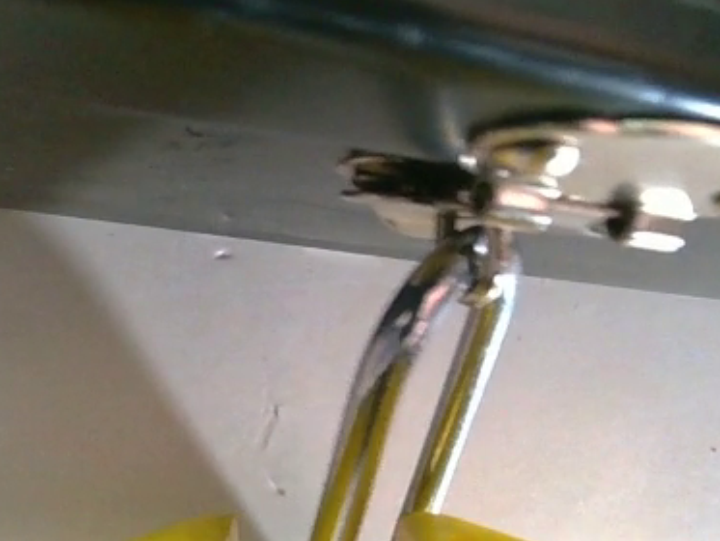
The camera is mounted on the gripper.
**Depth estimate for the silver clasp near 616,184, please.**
2.6in, roughly.

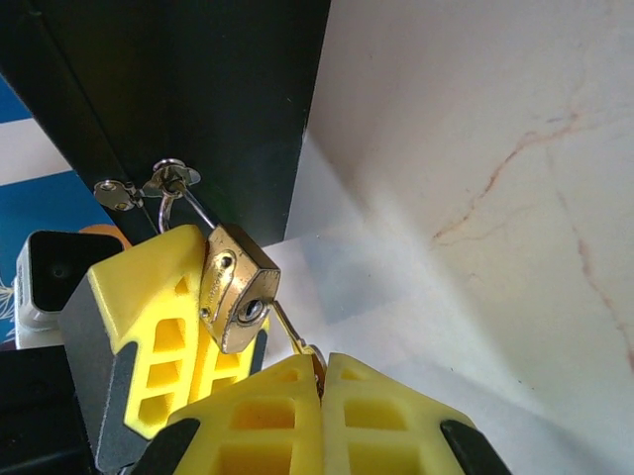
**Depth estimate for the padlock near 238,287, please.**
4.3in, roughly.

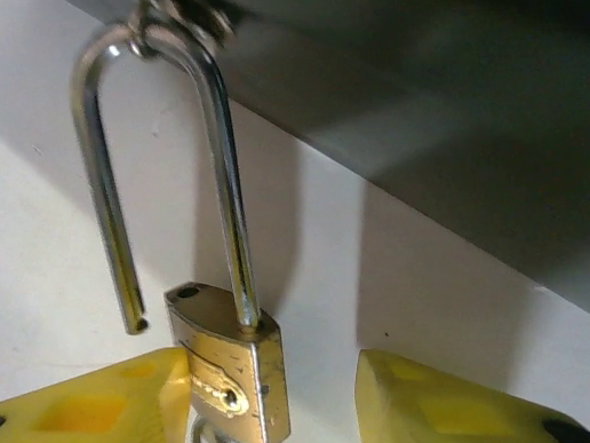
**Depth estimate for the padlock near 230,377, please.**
3.3in, roughly.

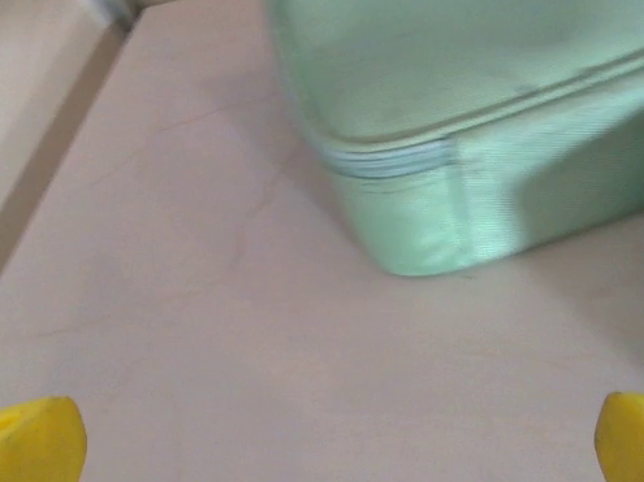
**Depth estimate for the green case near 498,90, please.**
7.2in, roughly.

